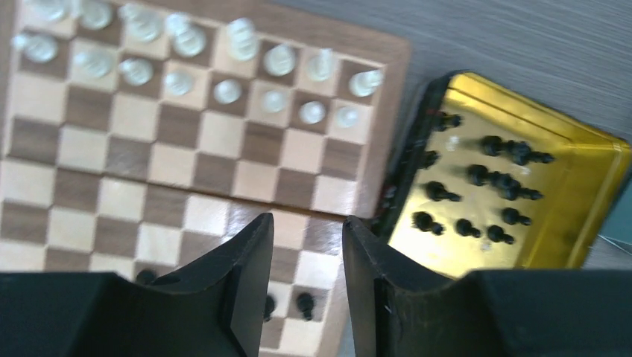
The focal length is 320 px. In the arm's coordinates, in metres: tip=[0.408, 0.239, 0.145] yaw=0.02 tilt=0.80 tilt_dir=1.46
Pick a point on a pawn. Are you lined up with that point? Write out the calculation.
Pawn: pixel (38, 46)
Where the gripper would land if it went straight down: (290, 195)
Error right in the image ≈ -0.168 m
Error up in the image ≈ 0.104 m
Image right, in the arm's axes = (cos(yaw), sin(yaw)) = (cos(0.02), sin(0.02)) = (1.000, 0.020)
Image up, in the arm's axes = (-sin(yaw), cos(yaw)) = (-0.020, 1.000)
Move = error right × image right + error up × image up = -0.168 × (1.000, 0.020) + 0.104 × (-0.020, 1.000) = (-0.170, 0.101) m
New position = tip + move = (0.408, 0.239) + (-0.170, 0.101) = (0.238, 0.340) m
Length of the move = √((-0.170)² + 0.101²) = 0.198 m
Lined up (within 0.02 m)? 0.198 ≥ 0.02, so no
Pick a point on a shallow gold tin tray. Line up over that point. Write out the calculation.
Shallow gold tin tray: pixel (577, 181)
Where the gripper would land if it went straight down: (290, 195)
Error right in the image ≈ 0.260 m
Error up in the image ≈ 0.006 m
Image right, in the arm's axes = (cos(yaw), sin(yaw)) = (cos(0.02), sin(0.02)) = (1.000, 0.020)
Image up, in the arm's axes = (-sin(yaw), cos(yaw)) = (-0.020, 1.000)
Move = error right × image right + error up × image up = 0.260 × (1.000, 0.020) + 0.006 × (-0.020, 1.000) = (0.260, 0.011) m
New position = tip + move = (0.408, 0.239) + (0.260, 0.011) = (0.668, 0.250) m
Length of the move = √(0.260² + 0.011²) = 0.260 m
Lined up before the move (within 0.02 m)? 0.260 ≥ 0.02, so no
